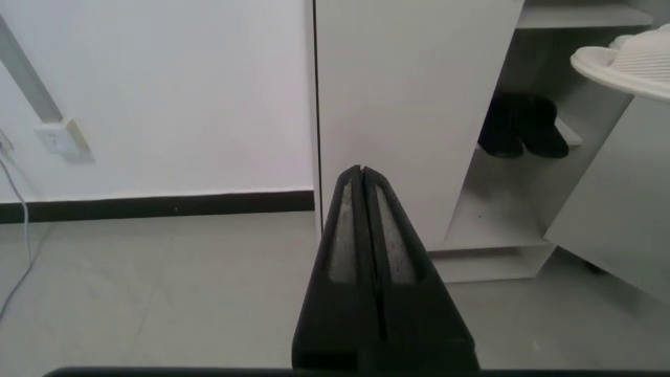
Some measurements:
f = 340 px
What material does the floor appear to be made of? Smooth, glossy tile
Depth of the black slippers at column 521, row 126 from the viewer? 63.8 centimeters
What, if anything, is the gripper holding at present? Nothing
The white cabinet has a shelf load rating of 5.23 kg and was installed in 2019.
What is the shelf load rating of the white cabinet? The shelf load rating of the white cabinet is 5.23 kg.
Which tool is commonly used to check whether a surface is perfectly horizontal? A spirit level
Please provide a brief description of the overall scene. The photo shows an indoor area with a pale, glossy floor, a white wall with a dark baseboard, and a white cabinet with an open compartment. A pair of black footwear rests on a shelf inside the cabinet, and a white, ribbed object with a brim is partly visible at the upper right. Dark gripper fingers extend into the view from the bottom.
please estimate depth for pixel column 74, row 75 69.6 centimeters
